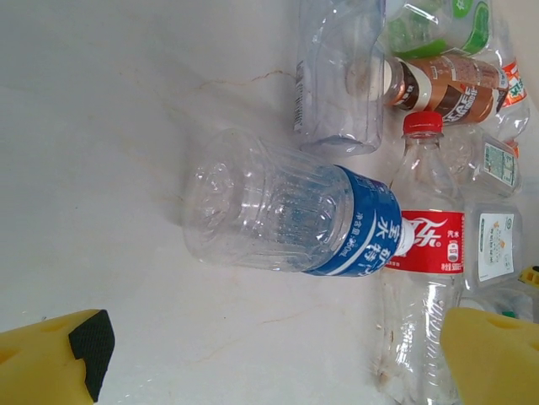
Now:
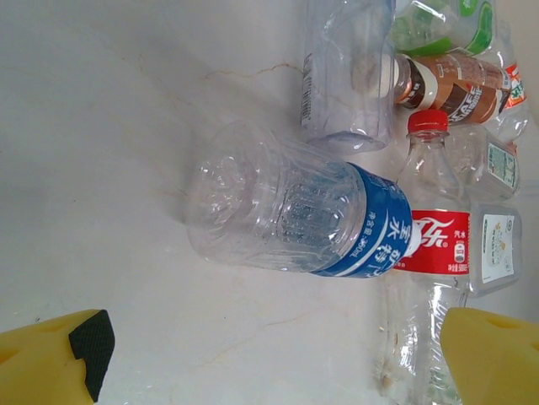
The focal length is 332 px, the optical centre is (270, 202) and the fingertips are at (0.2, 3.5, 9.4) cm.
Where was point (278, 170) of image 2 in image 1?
[263, 175]
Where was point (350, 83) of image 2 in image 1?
[344, 88]
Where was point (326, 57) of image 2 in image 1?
[316, 64]
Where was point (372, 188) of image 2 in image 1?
[360, 190]
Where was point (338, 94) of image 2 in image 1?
[330, 99]
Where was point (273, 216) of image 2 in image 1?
[259, 218]
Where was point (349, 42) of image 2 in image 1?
[340, 48]
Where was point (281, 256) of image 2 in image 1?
[271, 256]
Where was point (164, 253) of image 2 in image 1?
[160, 254]
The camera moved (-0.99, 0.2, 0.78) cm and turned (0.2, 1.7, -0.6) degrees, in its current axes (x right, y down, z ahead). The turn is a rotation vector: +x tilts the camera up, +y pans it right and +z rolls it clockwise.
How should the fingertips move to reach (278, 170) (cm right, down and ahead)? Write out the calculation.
Same point in image 1: (263, 175)
Lens distortion: small
Without the rotation = (263, 175) rotated by (-0.2, -1.7, 0.6) degrees = (253, 176)
Parallax in x = 253 - 278 = -25 px
Pixels from centre = 253 - 270 = -17 px
Depth = (focal length · move right - pixels from centre · move ahead) / parallax = (332 · (-0.99) - (-17) · 0.78) / (-25) = (-328.68 - (-13.26)) / (-25) = -315.42 / (-25) = 12.6 cm
Right of the camera = (x - centre x) · depth / focal length = (278 - 270) · 12.6 / 332 = 0.3 cm
Down from the camera = (y - centre y) · depth / focal length = (170 - 202) · 12.6 / 332 = -1.2 cm
From the fingertips = (right, down, depth) - fingertips = (0.3, -1.2, 12.6) - (0.2, 3.5, 9.4) = (0.1, -4.7, 3.2) cm
Would the fingertips close on that exact spot? no
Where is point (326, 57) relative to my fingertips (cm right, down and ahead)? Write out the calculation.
Same point in image 1: (316, 64)
Lens distortion: small
Without the rotation = (316, 64) rotated by (-0.2, -1.7, 0.6) degrees = (307, 66)
Parallax in x = 307 - 326 = -19 px
Pixels from centre = 307 - 270 = 37 px
Depth = (focal length · move right - pixels from centre · move ahead) / parallax = (332 · (-0.99) - 37 · 0.78) / (-19) = (-328.68 - 28.86) / (-19) = -357.54 / (-19) = 18.8 cm
Right of the camera = (x - centre x) · depth / focal length = (326 - 270) · 18.8 / 332 = 3.2 cm
Down from the camera = (y - centre y) · depth / focal length = (57 - 202) · 18.8 / 332 = -8.2 cm
From the fingertips = (right, down, depth) - fingertips = (3.2, -8.2, 18.8) - (0.2, 3.5, 9.4) = (3.0, -11.7, 9.4) cm
Would the fingertips close on that exact spot? no
